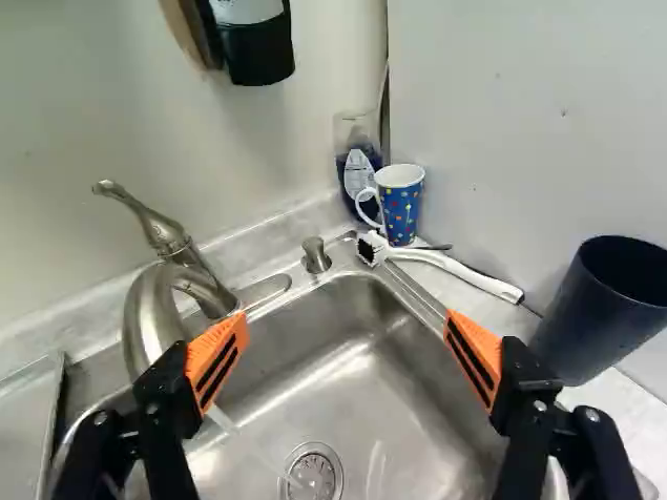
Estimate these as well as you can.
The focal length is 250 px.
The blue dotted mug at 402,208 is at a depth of 44.8cm.
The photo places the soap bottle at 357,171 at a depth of 48.3cm.
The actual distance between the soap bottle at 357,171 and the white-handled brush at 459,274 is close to 26.3cm.
